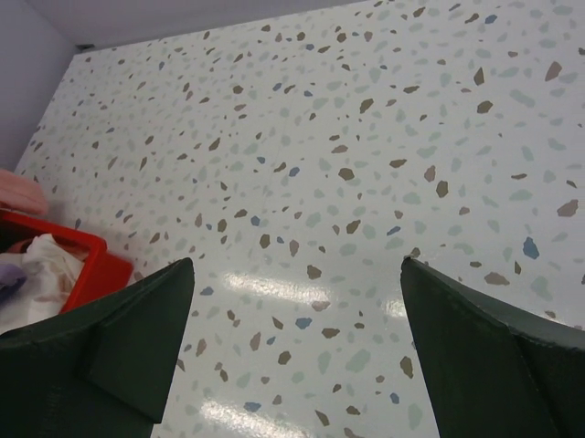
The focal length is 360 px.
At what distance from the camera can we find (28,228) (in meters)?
0.508

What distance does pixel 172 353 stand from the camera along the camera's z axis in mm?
124

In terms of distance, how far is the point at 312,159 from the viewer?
18.41 inches

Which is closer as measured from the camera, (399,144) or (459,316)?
(459,316)

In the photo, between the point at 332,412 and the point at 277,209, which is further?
the point at 277,209

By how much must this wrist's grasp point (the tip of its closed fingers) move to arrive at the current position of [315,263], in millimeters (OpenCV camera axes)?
(20, 26, 263)

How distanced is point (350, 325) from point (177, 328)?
0.271m

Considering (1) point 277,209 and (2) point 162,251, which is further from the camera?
(2) point 162,251

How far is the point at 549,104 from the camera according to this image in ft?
1.256

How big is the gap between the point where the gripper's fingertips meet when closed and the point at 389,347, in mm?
244

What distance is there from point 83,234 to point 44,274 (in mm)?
79

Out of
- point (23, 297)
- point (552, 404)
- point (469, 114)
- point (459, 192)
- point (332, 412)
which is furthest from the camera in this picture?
point (23, 297)

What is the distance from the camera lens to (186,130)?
57.6 cm

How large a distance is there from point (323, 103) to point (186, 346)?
362mm

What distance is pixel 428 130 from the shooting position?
423 millimetres

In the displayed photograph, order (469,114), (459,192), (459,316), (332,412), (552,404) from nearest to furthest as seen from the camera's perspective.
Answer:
1. (552,404)
2. (459,316)
3. (332,412)
4. (459,192)
5. (469,114)

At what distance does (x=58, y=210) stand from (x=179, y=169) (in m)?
0.253

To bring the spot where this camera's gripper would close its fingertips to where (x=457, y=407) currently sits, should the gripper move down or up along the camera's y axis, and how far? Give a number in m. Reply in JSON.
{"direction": "down", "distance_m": 0.032}

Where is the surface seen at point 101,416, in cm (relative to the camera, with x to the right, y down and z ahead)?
(-4.5, 4.4, 8.1)

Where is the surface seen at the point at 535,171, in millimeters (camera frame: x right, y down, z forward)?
(240, -55, 363)

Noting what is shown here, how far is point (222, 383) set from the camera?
0.398 meters

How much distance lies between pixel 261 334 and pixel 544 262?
29.3cm

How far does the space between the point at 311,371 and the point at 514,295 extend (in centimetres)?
21.0

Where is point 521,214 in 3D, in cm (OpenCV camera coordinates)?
(22.0, -1.0, 35.3)

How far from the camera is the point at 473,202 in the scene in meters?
0.374

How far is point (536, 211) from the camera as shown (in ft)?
1.145

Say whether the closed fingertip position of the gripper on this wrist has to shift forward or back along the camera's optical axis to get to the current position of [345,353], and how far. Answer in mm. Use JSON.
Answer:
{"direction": "forward", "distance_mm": 215}
